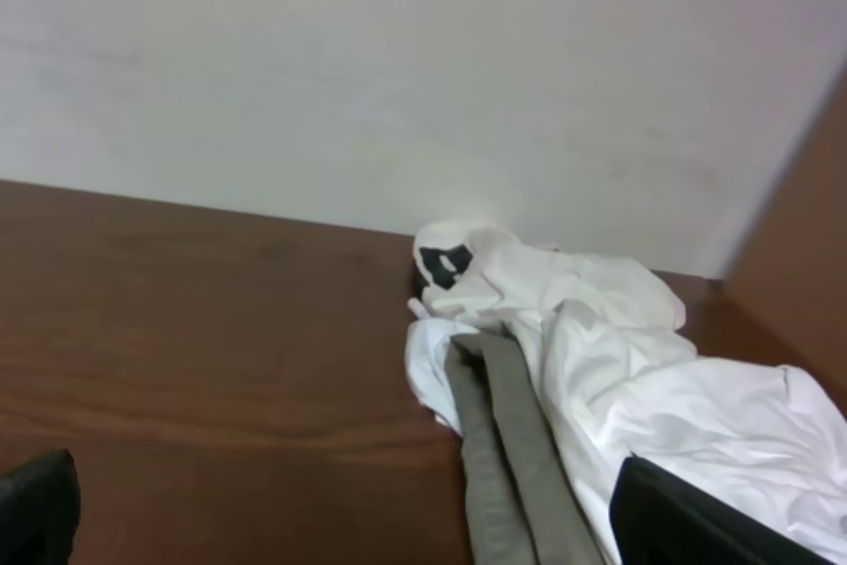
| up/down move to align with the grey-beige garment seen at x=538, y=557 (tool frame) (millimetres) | 133 down |
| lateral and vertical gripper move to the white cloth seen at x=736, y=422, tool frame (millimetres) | 230 right and 127 down |
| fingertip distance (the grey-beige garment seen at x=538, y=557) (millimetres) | 188 |
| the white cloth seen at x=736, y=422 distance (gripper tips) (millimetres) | 324 |
